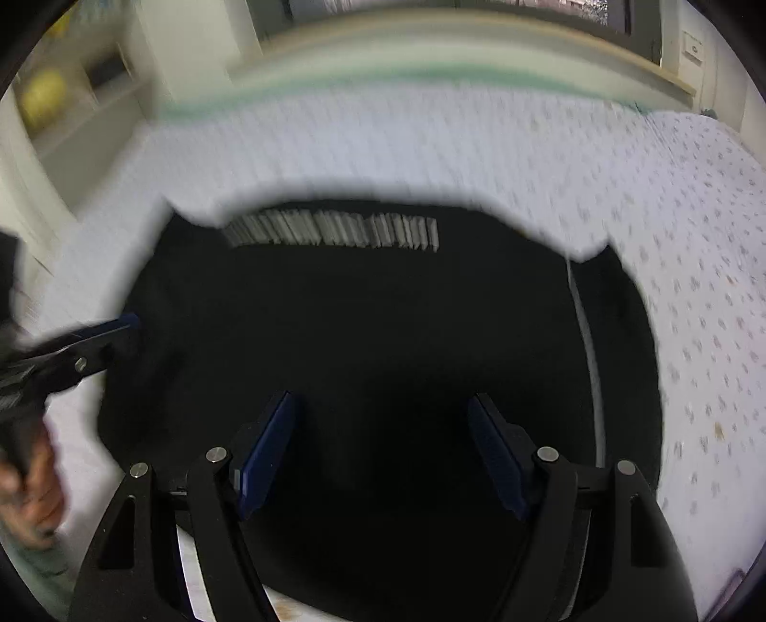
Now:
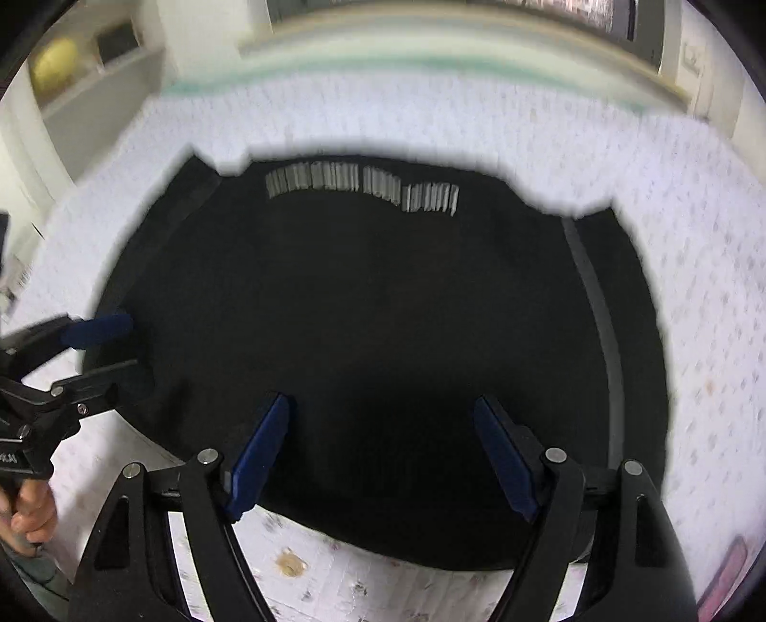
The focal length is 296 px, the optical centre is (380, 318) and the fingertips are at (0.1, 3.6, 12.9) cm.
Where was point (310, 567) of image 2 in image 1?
[303, 613]
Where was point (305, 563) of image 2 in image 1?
[298, 613]
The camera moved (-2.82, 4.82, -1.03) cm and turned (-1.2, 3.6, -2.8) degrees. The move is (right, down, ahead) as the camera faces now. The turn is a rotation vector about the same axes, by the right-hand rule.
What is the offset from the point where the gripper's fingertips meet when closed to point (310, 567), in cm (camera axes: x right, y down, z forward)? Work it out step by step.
Same point in image 1: (303, 613)
Lens distortion: too large to triangulate
Depth ~ 14.2 cm
Right of the camera ~ -4.7 cm
Down from the camera ~ 16.8 cm
Offset = (right, down, depth) - fingertips = (-4.7, 16.8, 14.2) - (0.1, 3.6, 12.9) = (-4.8, 13.2, 1.3) cm
Between the fingers? no
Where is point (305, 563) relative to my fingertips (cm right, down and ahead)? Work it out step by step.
Same point in image 1: (298, 613)
Lens distortion: too large to triangulate
Depth ~ 14.3 cm
Right of the camera ~ -5.1 cm
Down from the camera ~ 16.5 cm
Offset = (right, down, depth) - fingertips = (-5.1, 16.5, 14.3) - (0.1, 3.6, 12.9) = (-5.2, 12.9, 1.4) cm
Between the fingers? no
